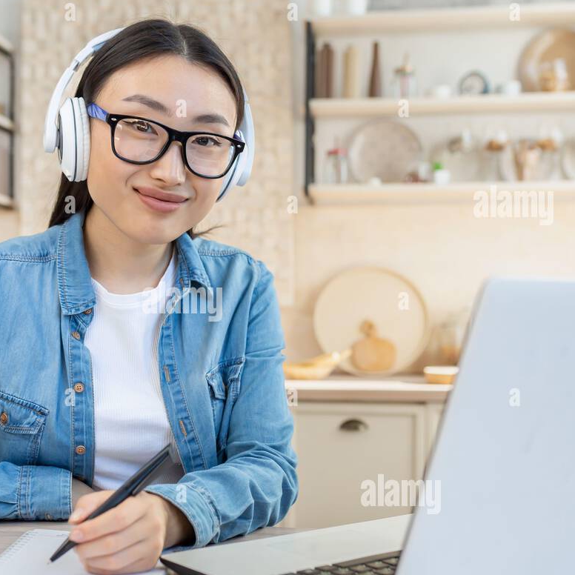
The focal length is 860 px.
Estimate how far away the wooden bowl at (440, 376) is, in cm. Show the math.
Endpoints: (423, 372), (457, 372)
Physical size ≈ 11.7 cm
Apparent size = 457 − 423 = 34 px
Depth = focal length × physical size ÷ apparent size = 860 × 11.7 ÷ 34 = 295.9 cm
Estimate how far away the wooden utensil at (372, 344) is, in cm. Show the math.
Endpoints: (369, 320), (369, 374)
Physical size ≈ 20.5 cm
Apparent size = 374 − 320 = 54 px
Depth = focal length × physical size ÷ apparent size = 860 × 20.5 ÷ 54 = 326.5 cm
